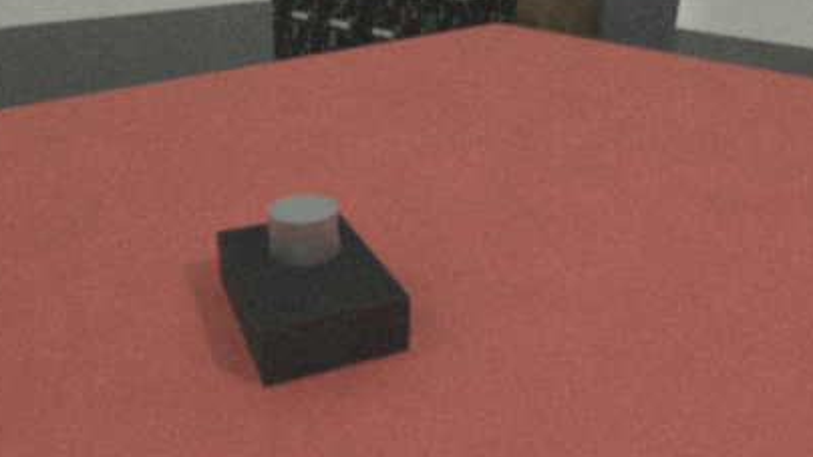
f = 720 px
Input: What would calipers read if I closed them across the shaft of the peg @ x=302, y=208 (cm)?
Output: 3.2 centimetres
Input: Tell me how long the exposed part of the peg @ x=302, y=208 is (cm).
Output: 2.2 centimetres
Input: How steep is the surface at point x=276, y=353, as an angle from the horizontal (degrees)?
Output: 90 degrees
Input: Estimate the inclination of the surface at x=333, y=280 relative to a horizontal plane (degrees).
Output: 0 degrees
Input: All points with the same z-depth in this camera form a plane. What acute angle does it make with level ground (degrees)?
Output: 64 degrees
